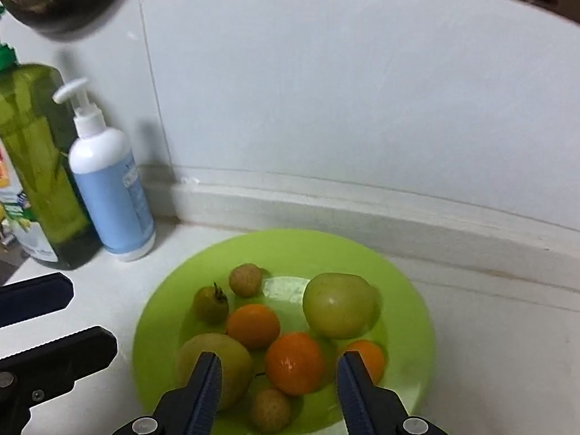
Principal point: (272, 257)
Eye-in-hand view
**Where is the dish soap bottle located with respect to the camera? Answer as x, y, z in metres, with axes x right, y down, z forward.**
(-0.221, -0.096, 0.243)

